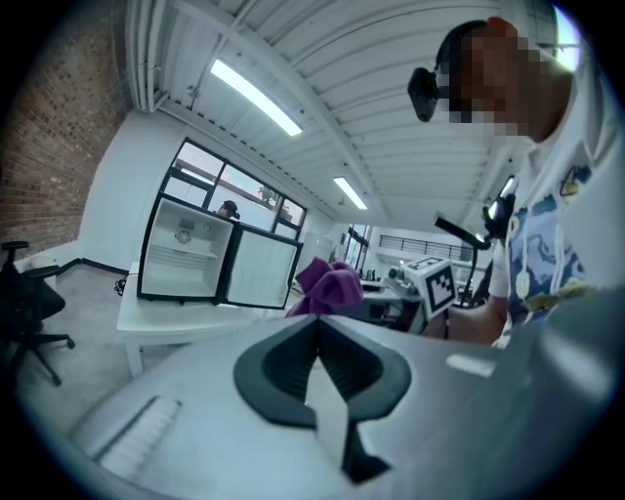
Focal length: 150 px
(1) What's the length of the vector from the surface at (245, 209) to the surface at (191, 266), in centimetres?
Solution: ~253.7 centimetres
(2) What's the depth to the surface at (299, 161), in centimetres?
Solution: It's 252.7 centimetres away.
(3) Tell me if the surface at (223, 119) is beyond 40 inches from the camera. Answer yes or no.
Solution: yes
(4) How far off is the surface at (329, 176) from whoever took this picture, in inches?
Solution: 108.4 inches.
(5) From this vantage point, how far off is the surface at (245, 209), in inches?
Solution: 116.0 inches from the camera.
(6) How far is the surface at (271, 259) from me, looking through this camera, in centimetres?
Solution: It's about 74.1 centimetres away.
